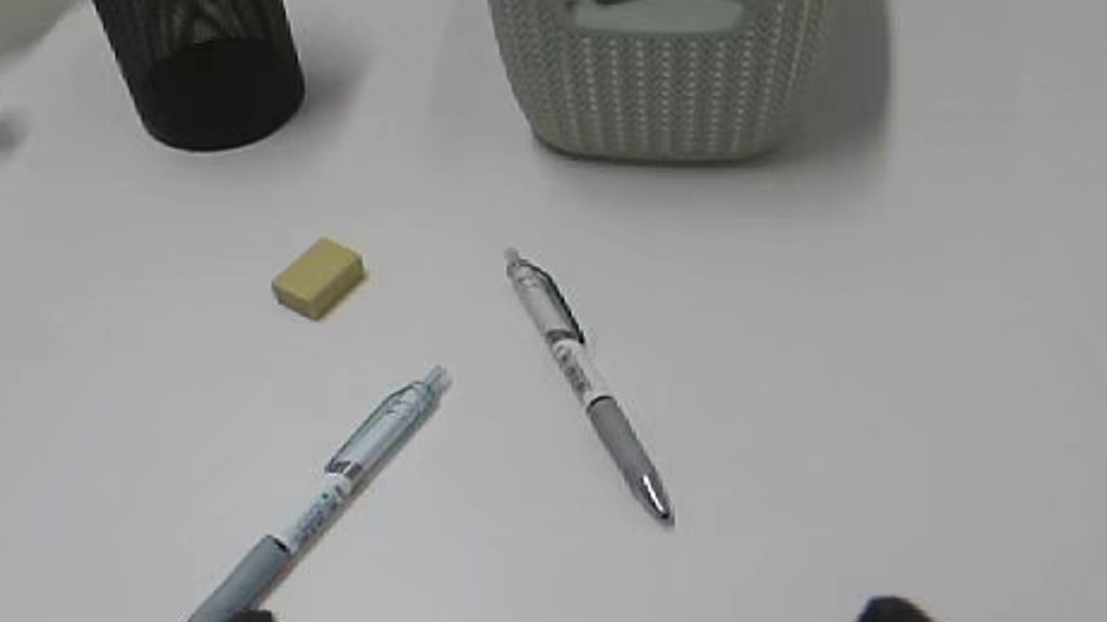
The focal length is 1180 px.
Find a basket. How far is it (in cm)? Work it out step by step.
Position in the image: (635, 66)
Edge pixels: (500, 42), (822, 42)
Apparent size = 822 - 500 = 322 px
True size: about 12.9 cm
Distance from the camera = focal length * true size / apparent size = 1180 * 12.9 / 322 = 47.3 cm
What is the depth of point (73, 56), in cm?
58.4
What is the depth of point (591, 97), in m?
0.486
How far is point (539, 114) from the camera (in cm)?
50.7
